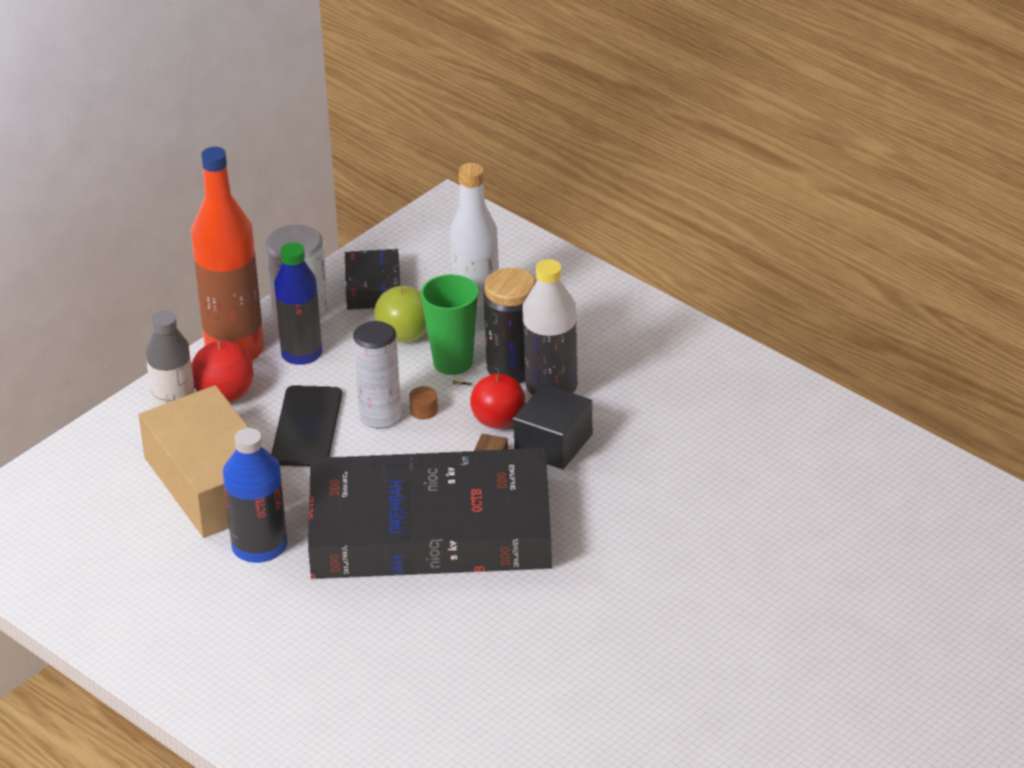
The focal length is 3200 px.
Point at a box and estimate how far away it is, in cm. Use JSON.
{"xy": [429, 513], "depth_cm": 373.8}
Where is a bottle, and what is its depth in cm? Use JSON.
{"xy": [254, 500], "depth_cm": 369.2}
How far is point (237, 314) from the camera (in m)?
3.991
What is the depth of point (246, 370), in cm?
395.1
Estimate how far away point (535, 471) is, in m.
3.790
